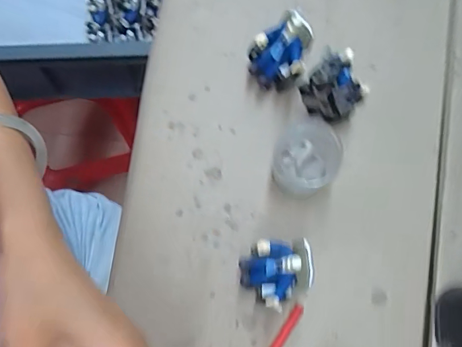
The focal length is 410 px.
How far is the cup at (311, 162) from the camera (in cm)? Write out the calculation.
Endpoints: (306, 117), (306, 197)
Actual size ≈ 6.8 cm
Size in pixels = 197 - 117 = 80 px
Distance from the camera = focal length · actual size / size in pixels = 410 · 6.8 / 80 = 34.9 cm
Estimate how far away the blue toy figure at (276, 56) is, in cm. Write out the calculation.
Endpoints: (286, 12), (286, 90)
Actual size ≈ 6.8 cm
Size in pixels = 90 - 12 = 78 px
Distance from the camera = focal length · actual size / size in pixels = 410 · 6.8 / 78 = 35.7 cm
